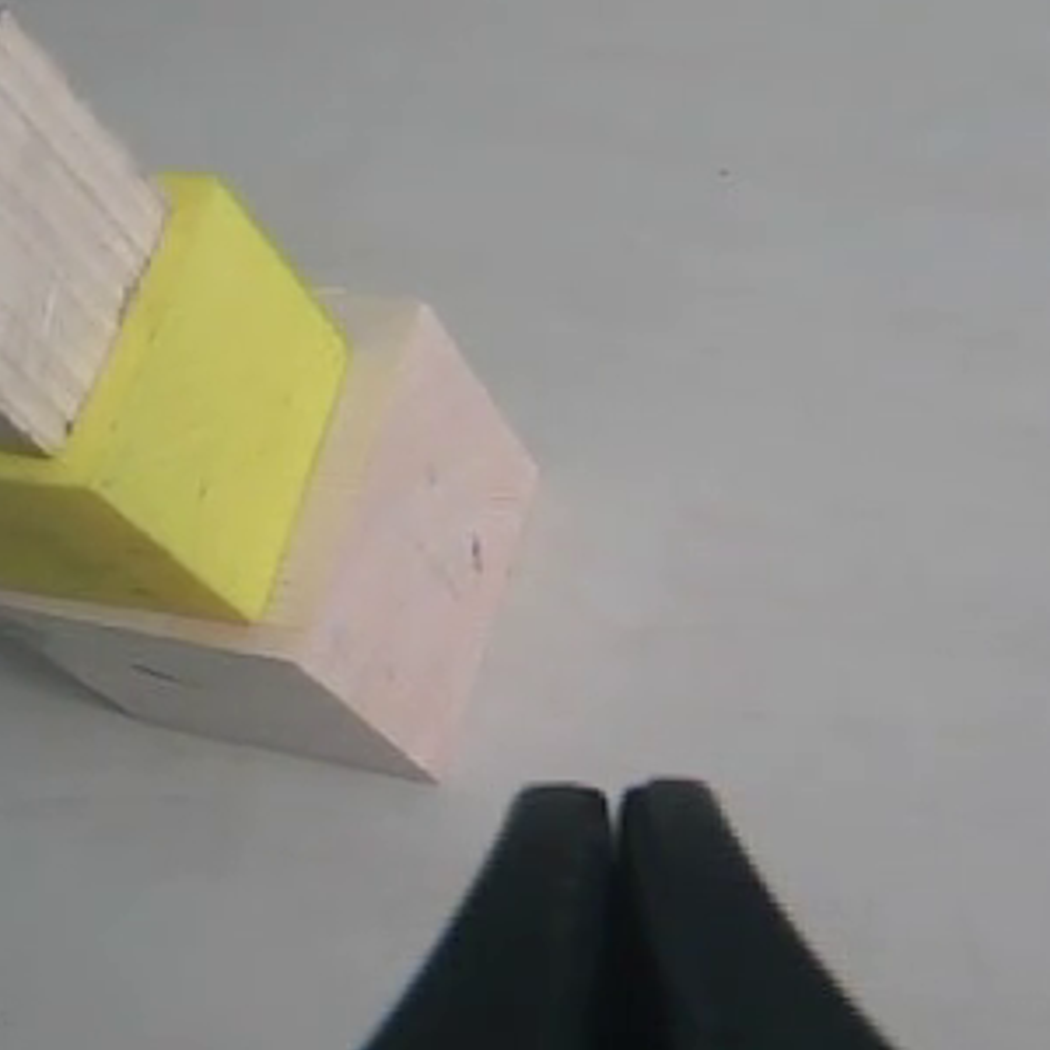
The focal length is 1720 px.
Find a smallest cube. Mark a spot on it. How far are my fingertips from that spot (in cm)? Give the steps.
Where the fingertips would meet: pixel (615, 914), depth: about 12.0 cm
Smallest cube: pixel (362, 659), depth: about 34.2 cm
Ahead = object depth - fingertip depth = 34.2 - 12.0 = 22.2 cm
Right of the fingertips: about -4.7 cm
Down from the fingertips: about 1.2 cm
Distance = sqrt(ahead^2 + right^2 + down^2) = sqrt(22.2^2 + (-4.7)^2 + 1.2^2) = 22.7 cm
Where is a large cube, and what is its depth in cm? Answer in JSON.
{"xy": [166, 509], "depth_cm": 29.1}
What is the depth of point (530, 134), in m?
0.470
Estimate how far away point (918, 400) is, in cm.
40.0
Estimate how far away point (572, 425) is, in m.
0.423
